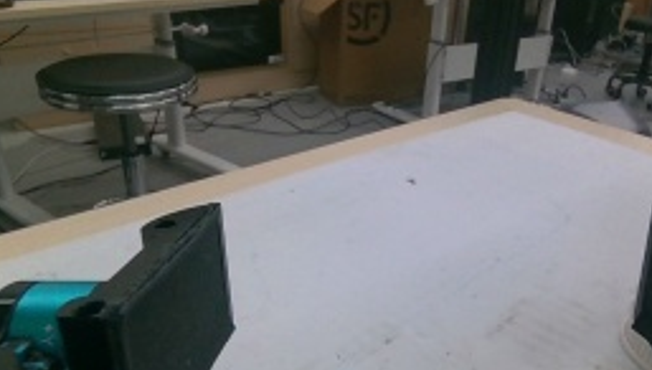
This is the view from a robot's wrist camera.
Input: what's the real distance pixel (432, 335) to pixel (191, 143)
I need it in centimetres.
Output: It comes to 205.6 cm.
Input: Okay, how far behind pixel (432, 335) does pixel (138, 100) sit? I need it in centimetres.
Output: Pixel (138, 100) is farther by 85.2 cm.
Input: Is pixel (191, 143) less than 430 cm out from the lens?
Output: Yes.
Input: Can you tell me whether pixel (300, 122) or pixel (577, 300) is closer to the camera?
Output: Pixel (577, 300).
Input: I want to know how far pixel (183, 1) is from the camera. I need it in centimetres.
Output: Its depth is about 144.1 cm.
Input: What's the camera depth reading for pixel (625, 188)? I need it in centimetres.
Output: Maybe 49.1 cm.
